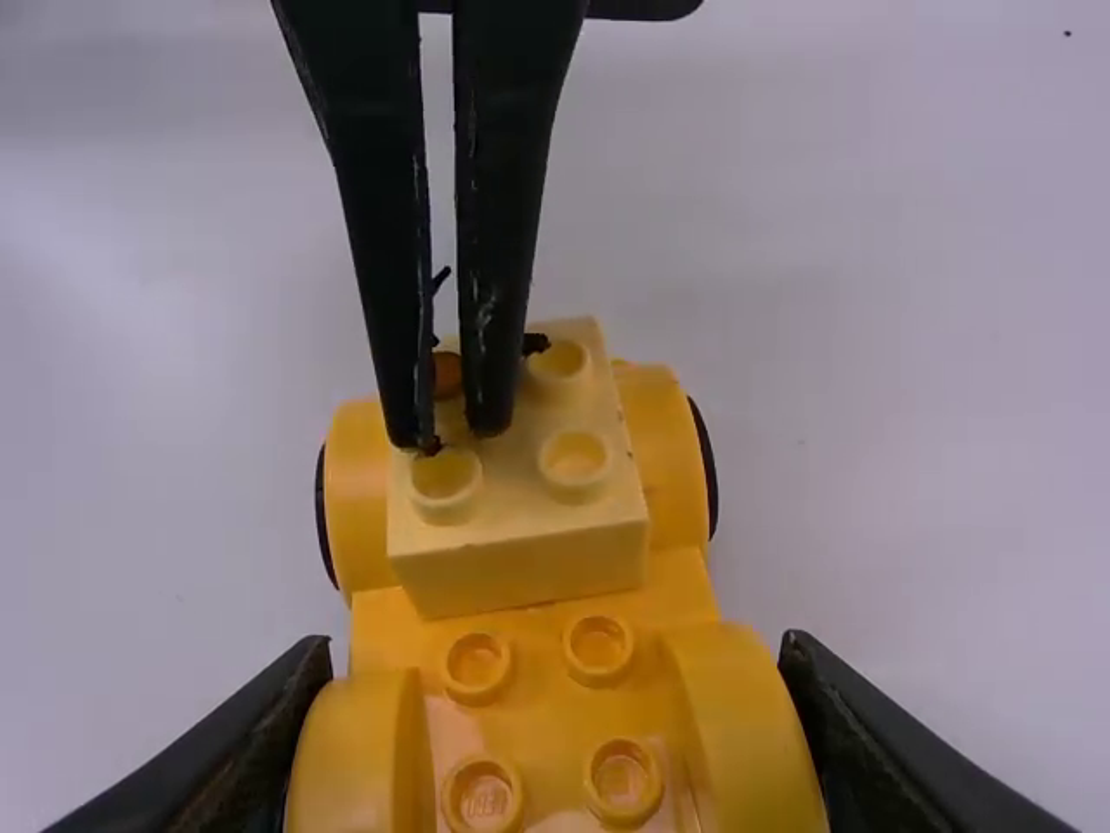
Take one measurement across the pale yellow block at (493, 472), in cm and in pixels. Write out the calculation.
Real span ~ 3.2 cm
Opposite edges: (389, 490), (632, 448)
Span in pixels = sqrt((632 - 389)**2 + (490 - 448)**2) = 247 px
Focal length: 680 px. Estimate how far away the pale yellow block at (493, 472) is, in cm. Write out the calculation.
Distance = focal length * real span / span in pixels = 680 * 3.2 / 247 = 8.8 cm
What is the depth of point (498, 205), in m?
0.07
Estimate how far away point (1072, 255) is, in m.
0.17
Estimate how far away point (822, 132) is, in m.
0.22
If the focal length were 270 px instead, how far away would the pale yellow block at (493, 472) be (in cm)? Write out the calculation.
Distance = focal length * real span / span in pixels = 270 * 3.2 / 247 = 3.5 cm
